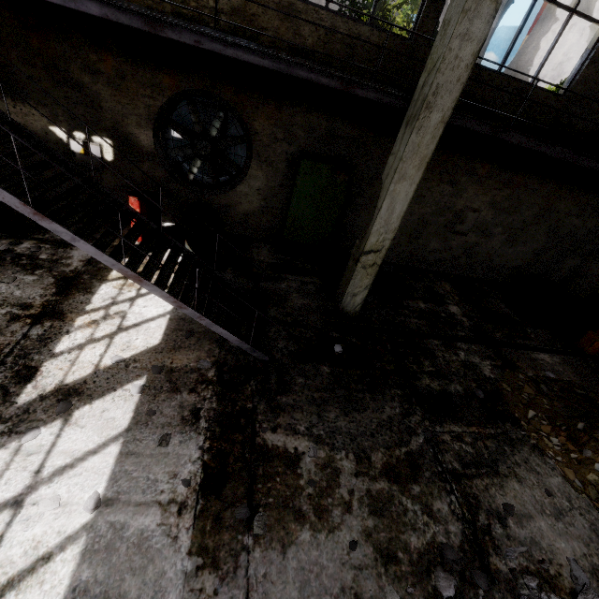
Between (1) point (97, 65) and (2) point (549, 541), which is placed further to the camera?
(1) point (97, 65)

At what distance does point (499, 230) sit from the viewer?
29.9 feet

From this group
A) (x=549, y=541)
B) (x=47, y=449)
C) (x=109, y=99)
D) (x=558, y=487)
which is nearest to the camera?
(x=47, y=449)

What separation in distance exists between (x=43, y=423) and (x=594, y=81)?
483 inches

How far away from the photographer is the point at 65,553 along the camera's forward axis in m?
2.68

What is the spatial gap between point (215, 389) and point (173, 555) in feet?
6.16

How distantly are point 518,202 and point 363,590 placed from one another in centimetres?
981

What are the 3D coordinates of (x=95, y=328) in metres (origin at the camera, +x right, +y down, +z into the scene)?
(-3.19, 0.45, 4.70)

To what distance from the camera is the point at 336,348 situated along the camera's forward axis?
5.62 meters

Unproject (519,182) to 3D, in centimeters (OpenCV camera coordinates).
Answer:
(608, -321, 826)

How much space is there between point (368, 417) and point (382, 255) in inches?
116

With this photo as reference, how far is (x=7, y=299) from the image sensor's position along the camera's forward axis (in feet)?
15.5

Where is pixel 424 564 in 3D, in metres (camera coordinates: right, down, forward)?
(1.36, 2.90, 3.27)

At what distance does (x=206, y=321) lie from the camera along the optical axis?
4395mm

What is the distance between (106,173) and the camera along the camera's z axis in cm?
714

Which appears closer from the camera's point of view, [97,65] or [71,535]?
[71,535]

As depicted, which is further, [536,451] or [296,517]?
[536,451]

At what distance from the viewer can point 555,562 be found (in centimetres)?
362

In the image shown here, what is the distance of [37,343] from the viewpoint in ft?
13.9

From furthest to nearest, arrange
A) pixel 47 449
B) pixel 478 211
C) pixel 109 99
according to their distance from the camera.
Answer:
pixel 478 211
pixel 109 99
pixel 47 449

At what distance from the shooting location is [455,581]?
3213mm

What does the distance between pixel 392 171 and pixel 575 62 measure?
96121 millimetres

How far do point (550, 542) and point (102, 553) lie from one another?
5148mm
